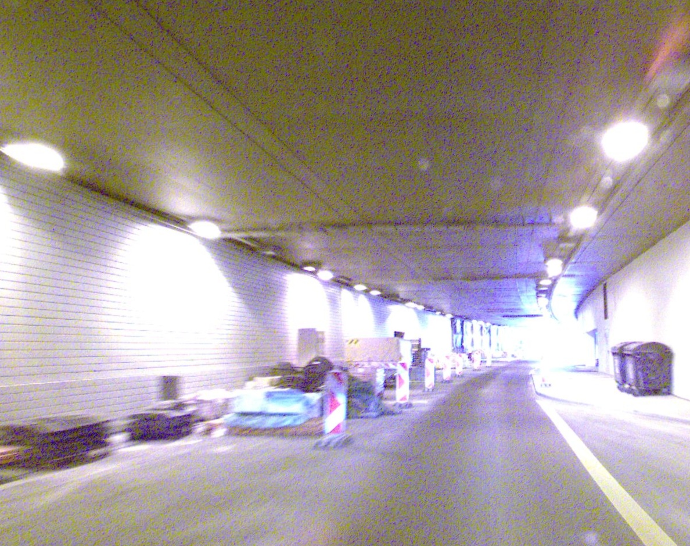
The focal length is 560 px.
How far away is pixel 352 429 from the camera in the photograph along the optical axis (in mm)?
10453

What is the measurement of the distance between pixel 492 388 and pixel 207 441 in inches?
515

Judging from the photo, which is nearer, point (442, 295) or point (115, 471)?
point (115, 471)

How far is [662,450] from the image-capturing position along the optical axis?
7.12 metres

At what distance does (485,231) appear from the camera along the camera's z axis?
45.9ft

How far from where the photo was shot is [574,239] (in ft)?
47.3

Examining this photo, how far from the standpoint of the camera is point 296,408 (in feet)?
34.9

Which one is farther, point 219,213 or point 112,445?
point 219,213

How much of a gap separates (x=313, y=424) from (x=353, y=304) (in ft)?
54.2

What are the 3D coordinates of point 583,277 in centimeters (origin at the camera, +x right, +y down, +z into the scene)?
(1028, 7, 2288)

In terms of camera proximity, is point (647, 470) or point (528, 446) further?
point (528, 446)

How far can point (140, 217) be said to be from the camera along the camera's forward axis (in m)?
12.8

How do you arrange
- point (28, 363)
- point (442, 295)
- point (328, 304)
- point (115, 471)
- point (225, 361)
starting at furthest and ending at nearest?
point (442, 295), point (328, 304), point (225, 361), point (28, 363), point (115, 471)

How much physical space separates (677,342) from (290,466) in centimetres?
1081

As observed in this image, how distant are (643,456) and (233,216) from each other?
32.2ft

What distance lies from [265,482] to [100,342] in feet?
19.1

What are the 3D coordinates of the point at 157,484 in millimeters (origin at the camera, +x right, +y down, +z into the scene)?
(-2098, 2428, 6893)

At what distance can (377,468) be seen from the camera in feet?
23.1

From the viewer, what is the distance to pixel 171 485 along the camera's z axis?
6754 mm

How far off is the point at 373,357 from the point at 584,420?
1118 cm

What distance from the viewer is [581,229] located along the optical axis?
1339cm

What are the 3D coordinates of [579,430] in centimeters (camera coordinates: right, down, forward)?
(420, 276, 929)

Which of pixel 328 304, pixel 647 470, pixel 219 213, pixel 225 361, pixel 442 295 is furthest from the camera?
pixel 442 295
